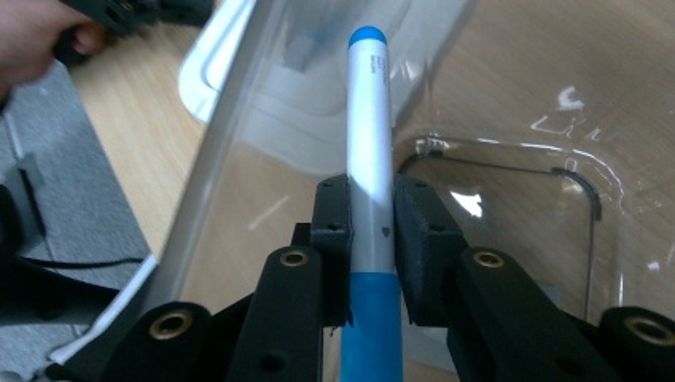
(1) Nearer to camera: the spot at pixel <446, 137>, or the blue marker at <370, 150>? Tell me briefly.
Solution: It looks like the blue marker at <370, 150> is nearer.
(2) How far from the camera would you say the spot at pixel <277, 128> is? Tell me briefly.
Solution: 0.230 m or so.
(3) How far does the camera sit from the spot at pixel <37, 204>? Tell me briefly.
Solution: The camera is 1.146 m from the spot at pixel <37, 204>.
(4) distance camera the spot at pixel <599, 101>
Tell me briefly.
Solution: I'd say 0.189 m.
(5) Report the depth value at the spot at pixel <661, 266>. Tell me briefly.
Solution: The depth is 0.163 m.
